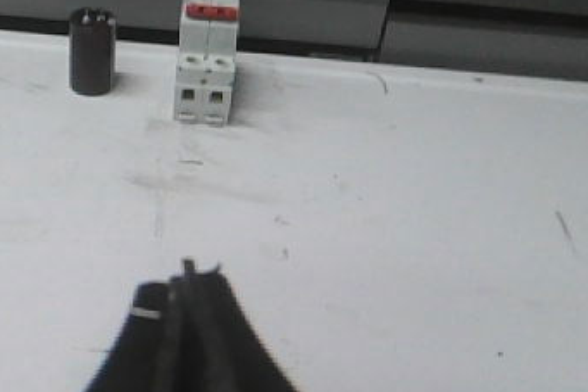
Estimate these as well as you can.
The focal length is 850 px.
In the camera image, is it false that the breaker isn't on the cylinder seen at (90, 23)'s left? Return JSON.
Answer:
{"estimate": "no"}
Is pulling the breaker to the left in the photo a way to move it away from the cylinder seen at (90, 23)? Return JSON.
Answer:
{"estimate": "no"}
